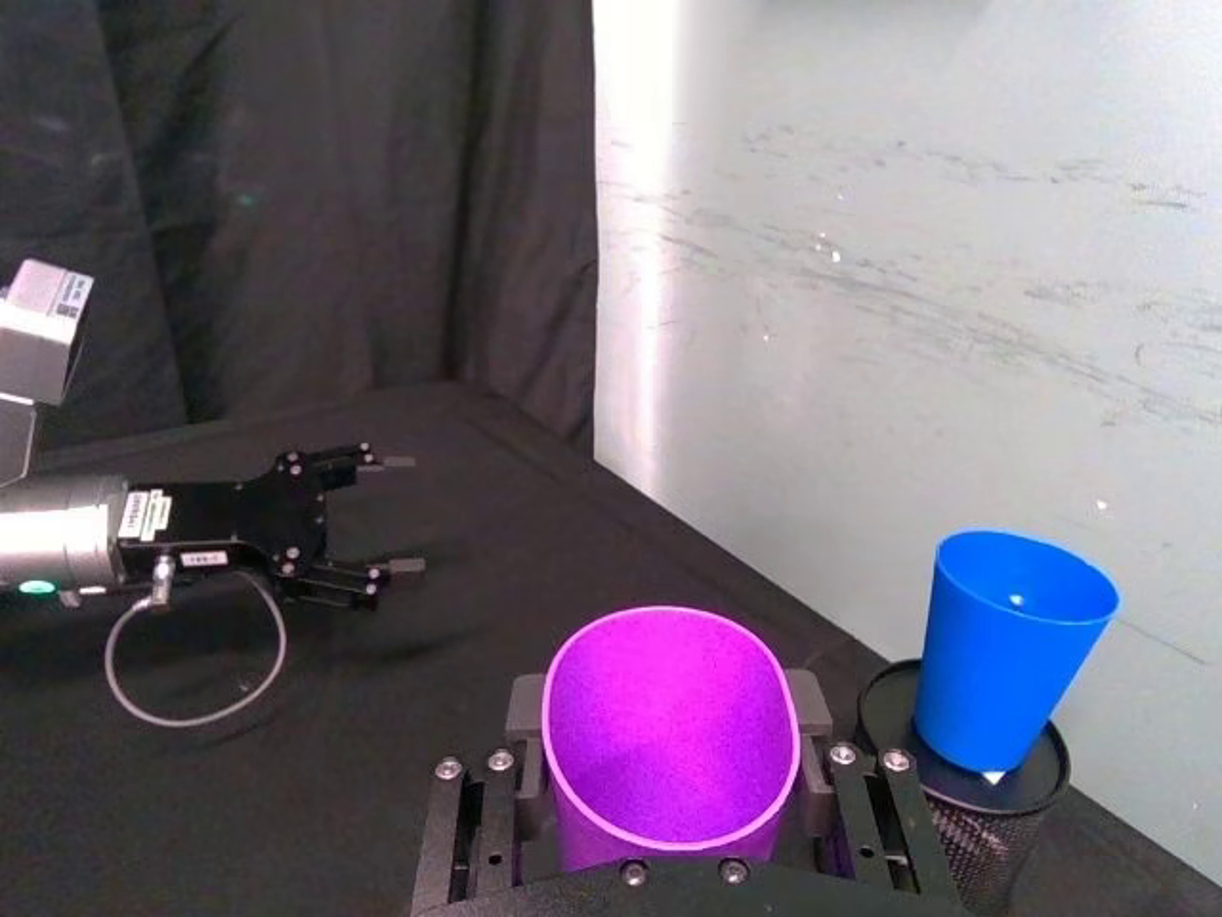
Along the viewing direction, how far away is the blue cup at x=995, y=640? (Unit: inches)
10.4 in.
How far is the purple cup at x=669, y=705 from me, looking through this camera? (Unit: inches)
6.7 in.
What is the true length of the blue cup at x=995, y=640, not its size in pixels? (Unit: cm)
9.4 cm.
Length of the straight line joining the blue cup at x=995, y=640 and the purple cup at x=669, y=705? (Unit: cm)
15.6 cm.
